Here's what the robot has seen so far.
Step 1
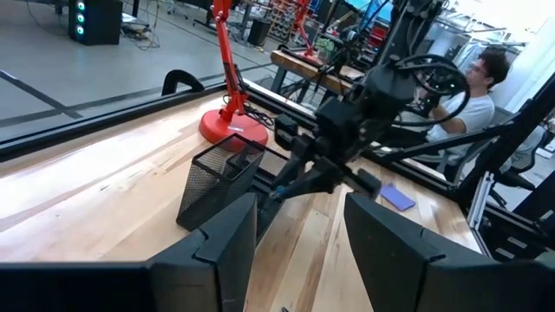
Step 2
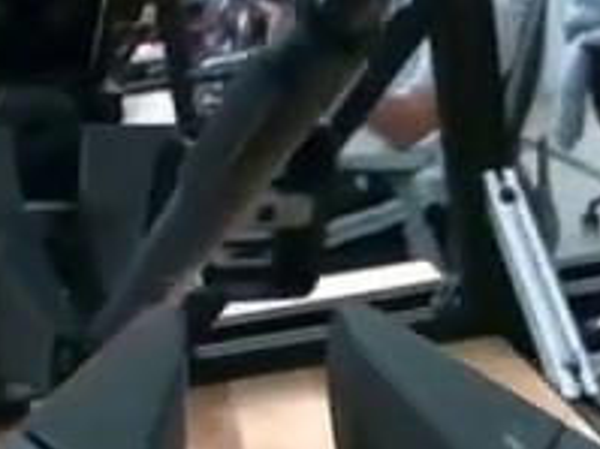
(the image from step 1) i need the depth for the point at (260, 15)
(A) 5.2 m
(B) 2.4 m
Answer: (A)
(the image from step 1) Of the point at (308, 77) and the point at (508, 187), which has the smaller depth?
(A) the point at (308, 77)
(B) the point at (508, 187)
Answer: (A)
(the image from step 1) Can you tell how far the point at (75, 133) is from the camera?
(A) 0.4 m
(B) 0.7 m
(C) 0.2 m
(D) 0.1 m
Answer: (A)
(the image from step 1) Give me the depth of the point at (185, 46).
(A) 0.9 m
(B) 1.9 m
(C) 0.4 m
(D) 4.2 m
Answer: (D)
